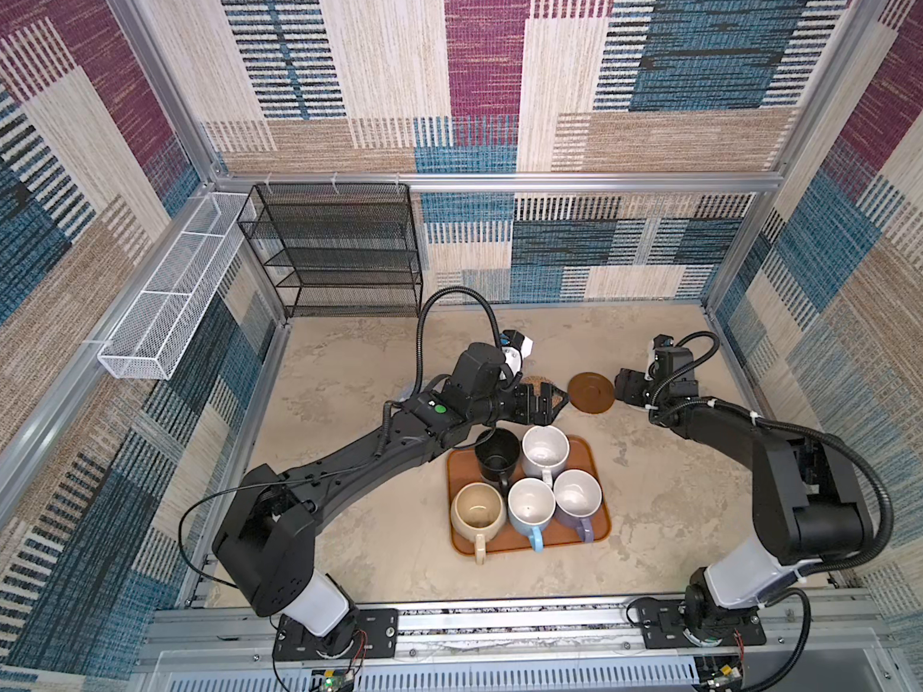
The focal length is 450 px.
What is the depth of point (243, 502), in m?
0.450
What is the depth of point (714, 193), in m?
1.016
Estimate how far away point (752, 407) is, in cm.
107.6
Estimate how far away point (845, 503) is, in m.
0.474
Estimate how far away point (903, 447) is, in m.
0.705
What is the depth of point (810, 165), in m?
0.889
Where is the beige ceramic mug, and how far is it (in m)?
(479, 509), 0.866 m
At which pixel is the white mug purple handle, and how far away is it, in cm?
(578, 493), 86.6 cm
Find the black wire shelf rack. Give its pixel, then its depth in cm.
(328, 250), 111.5 cm
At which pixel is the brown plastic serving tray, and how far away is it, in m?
(507, 496), 0.788 m
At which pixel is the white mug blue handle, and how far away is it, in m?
(531, 501), 0.833 m
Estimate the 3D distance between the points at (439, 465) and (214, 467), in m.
0.480
